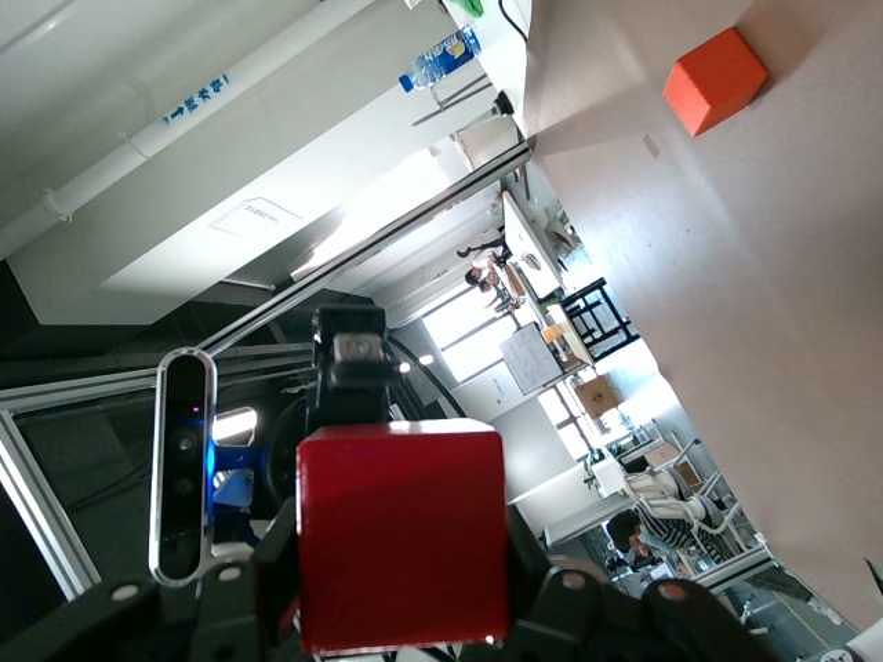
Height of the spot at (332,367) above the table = 34 cm
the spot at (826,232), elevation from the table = 0 cm
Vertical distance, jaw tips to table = 32 cm
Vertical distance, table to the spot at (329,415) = 35 cm
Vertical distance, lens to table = 26 cm
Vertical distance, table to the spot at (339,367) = 34 cm
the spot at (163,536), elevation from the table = 45 cm
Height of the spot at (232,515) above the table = 43 cm
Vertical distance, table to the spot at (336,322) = 33 cm
